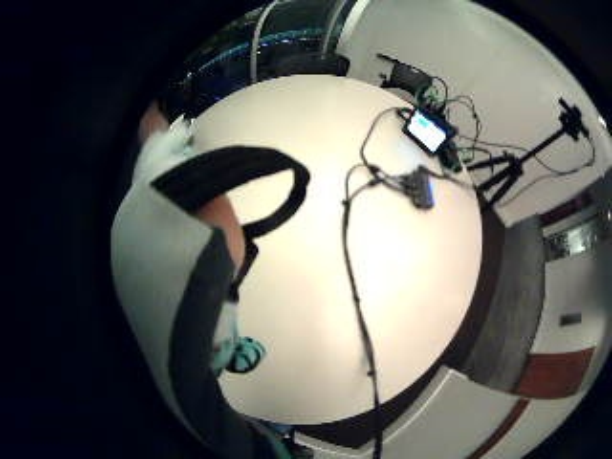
What's the z-distance of the point at <349, 217> from the camera (mm)?
=> 242
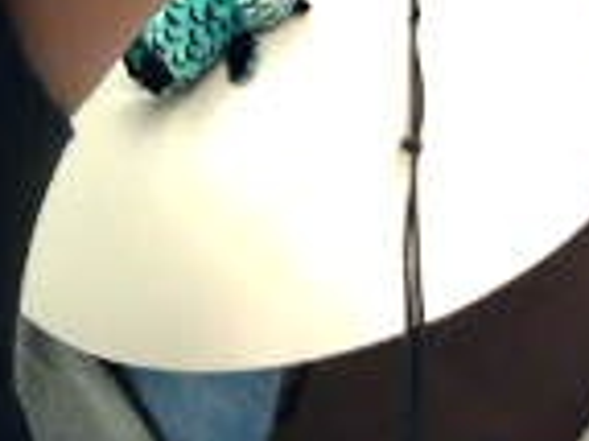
What's the z-distance of the point at <310, 241> from the camera (mm)?
=> 202
